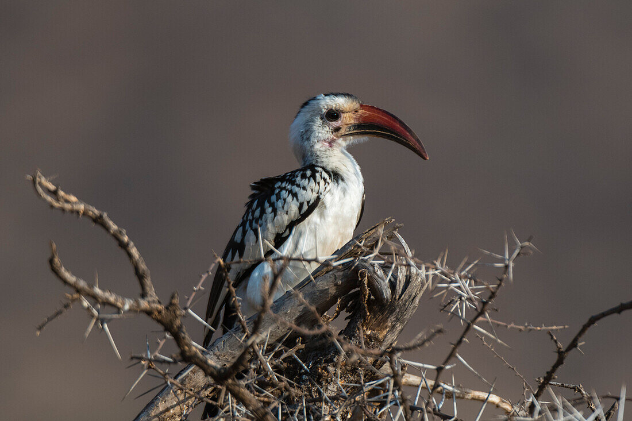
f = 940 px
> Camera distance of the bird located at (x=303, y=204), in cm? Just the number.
91.3
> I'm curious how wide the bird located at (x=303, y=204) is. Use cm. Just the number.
10.4
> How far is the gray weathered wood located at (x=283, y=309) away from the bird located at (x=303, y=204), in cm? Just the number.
19.3
